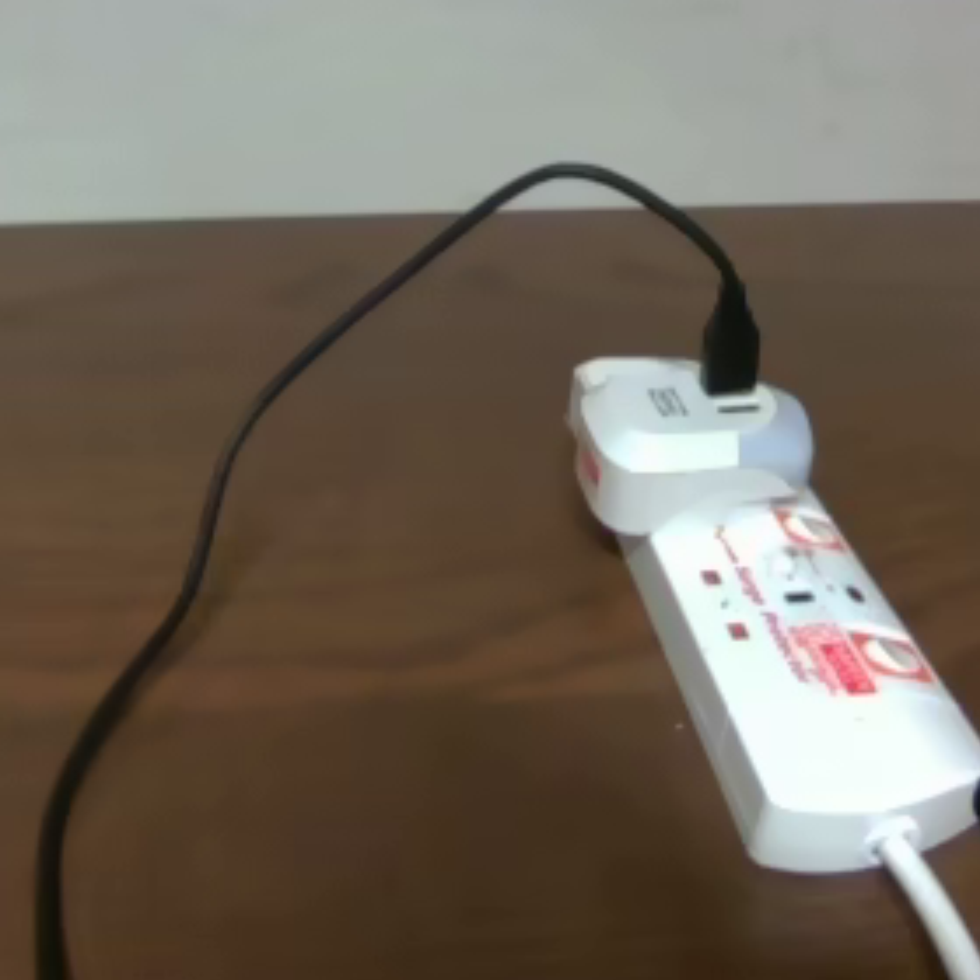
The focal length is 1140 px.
Wider than 30 millimetres? I mean the socket at (792,659).
Answer: yes
Distance of the socket at (792,659) from the lens? No need to be exact. Spell it out.
Answer: three hundred four millimetres
